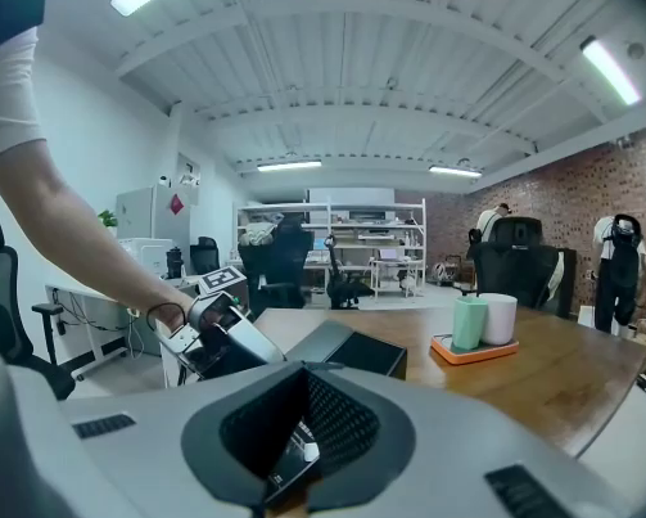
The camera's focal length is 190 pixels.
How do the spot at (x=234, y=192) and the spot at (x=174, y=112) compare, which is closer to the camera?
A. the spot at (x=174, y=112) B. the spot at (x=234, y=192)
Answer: A.
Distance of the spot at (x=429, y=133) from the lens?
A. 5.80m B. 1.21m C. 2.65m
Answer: C.
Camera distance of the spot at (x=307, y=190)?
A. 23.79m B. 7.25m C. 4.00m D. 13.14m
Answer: C.
